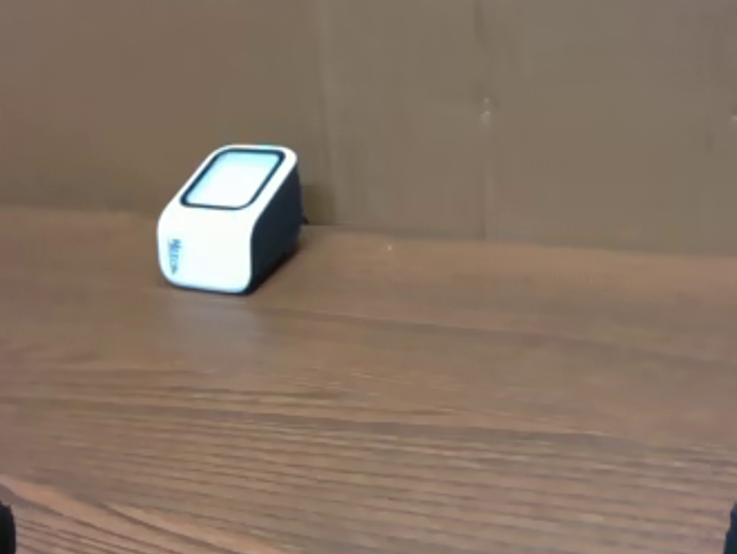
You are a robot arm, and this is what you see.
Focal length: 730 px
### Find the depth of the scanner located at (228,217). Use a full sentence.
The estimated depth of the scanner located at (228,217) from the camera is 22.7 in.

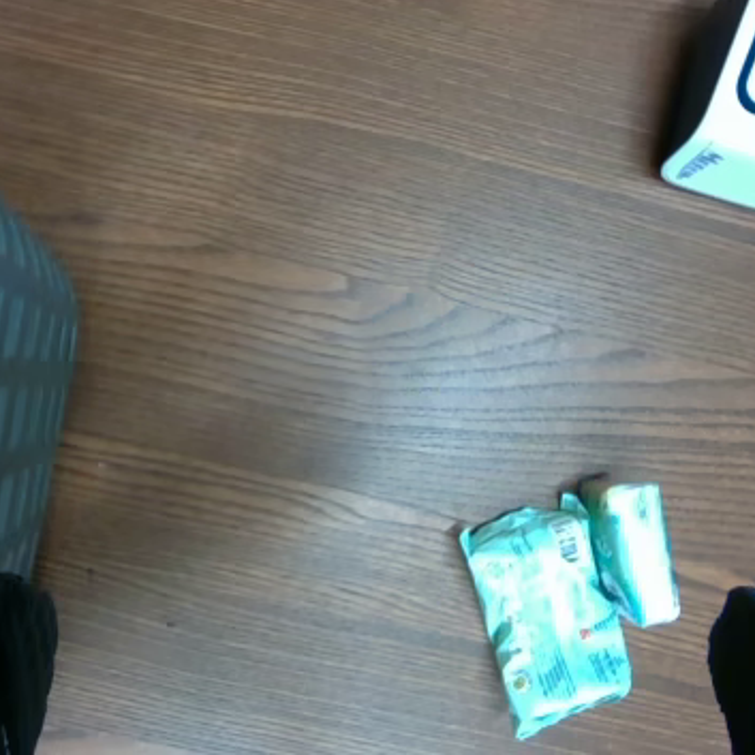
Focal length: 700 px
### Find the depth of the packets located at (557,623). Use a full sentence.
The estimated depth of the packets located at (557,623) from the camera is 15.1 in.

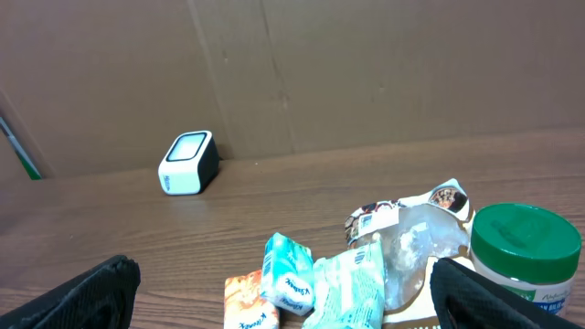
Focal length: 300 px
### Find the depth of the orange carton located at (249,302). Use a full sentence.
The estimated depth of the orange carton located at (249,302) from the camera is 11.2 in.

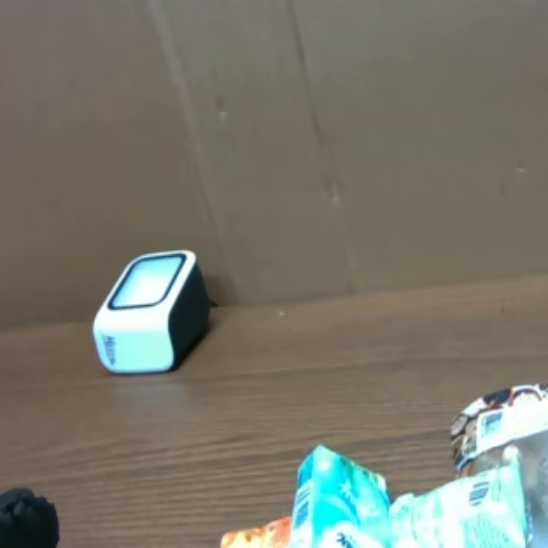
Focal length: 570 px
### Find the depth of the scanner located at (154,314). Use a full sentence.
The estimated depth of the scanner located at (154,314) from the camera is 22.2 in.

